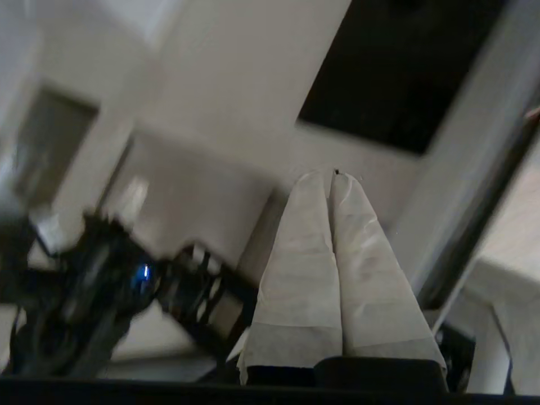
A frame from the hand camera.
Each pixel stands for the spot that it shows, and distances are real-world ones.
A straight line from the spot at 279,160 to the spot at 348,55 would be 20.4 centimeters long.
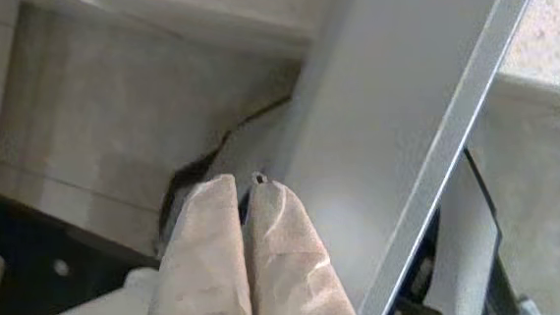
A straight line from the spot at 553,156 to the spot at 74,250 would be 79.4 centimeters long.
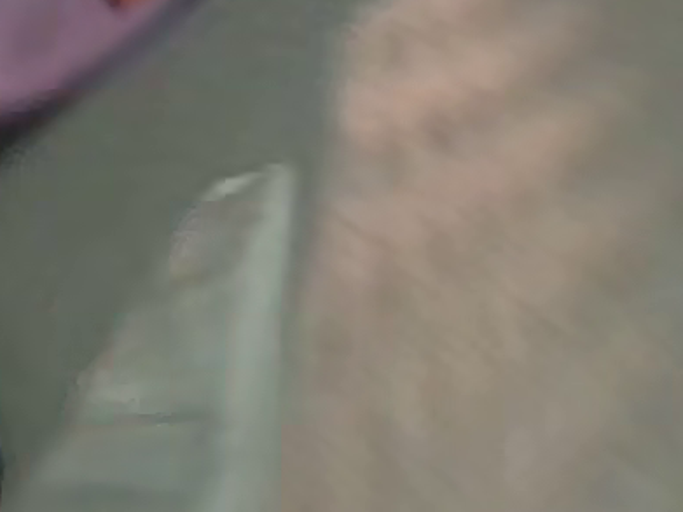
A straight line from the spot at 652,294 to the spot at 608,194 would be 2.8 centimeters long.
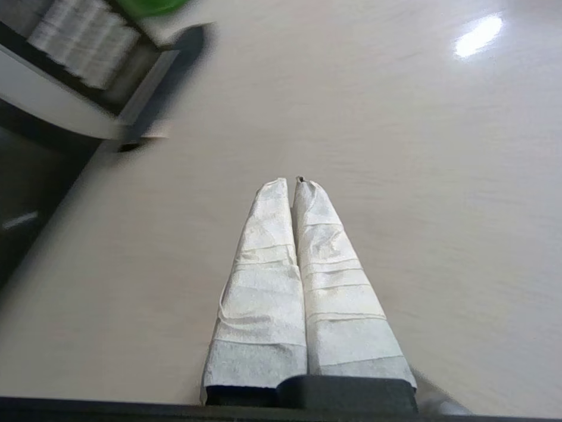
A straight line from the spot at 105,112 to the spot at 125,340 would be 23.9 centimeters long.
